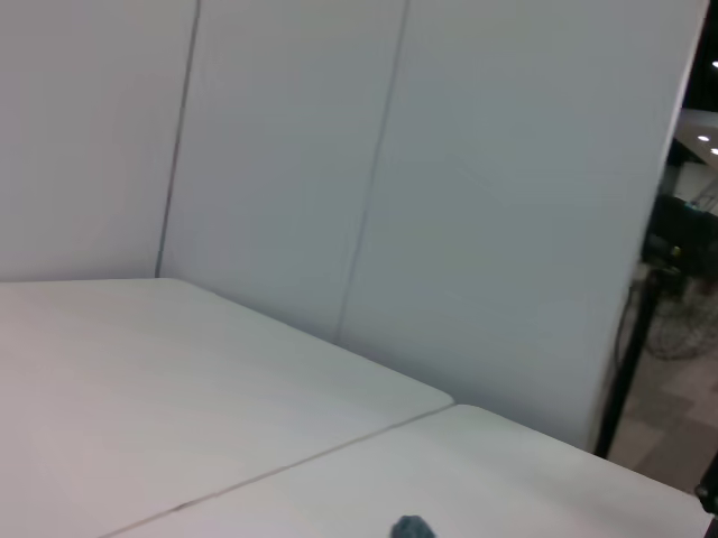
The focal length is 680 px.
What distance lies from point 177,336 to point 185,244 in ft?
1.041

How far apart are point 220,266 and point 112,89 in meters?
0.326

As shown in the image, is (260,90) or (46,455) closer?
(46,455)

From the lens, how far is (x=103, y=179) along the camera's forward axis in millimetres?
1073

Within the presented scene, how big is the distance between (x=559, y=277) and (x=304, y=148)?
44.0 centimetres

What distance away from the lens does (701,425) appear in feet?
11.404

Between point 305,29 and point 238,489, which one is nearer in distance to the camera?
point 238,489

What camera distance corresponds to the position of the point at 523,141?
912mm

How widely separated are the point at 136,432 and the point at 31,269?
50.1 centimetres

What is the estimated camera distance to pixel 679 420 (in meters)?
3.483

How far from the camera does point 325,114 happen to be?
3.467 feet

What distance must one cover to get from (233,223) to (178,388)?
45.8 centimetres

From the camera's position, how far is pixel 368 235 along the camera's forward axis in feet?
3.388

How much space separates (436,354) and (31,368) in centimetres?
52.9

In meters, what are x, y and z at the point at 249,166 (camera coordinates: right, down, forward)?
(-0.168, -0.176, 1.127)

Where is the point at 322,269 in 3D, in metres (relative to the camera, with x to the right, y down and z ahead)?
(-0.046, -0.005, 1.075)

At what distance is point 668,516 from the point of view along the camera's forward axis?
2.258 feet

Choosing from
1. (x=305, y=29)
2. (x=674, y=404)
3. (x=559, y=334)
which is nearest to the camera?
(x=559, y=334)

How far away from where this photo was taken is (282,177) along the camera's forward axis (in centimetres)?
110.1

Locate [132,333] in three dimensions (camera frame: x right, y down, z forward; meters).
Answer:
(-0.284, 0.079, 0.893)

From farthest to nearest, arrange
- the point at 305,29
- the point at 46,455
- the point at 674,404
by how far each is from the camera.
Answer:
the point at 674,404
the point at 305,29
the point at 46,455

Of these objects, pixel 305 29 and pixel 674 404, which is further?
pixel 674 404

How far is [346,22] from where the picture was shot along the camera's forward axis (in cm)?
103.3
